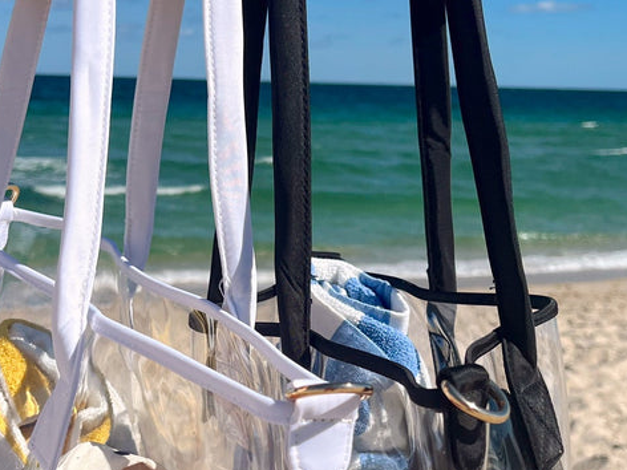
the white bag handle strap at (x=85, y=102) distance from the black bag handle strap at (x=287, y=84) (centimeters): 10
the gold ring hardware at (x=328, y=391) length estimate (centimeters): 4
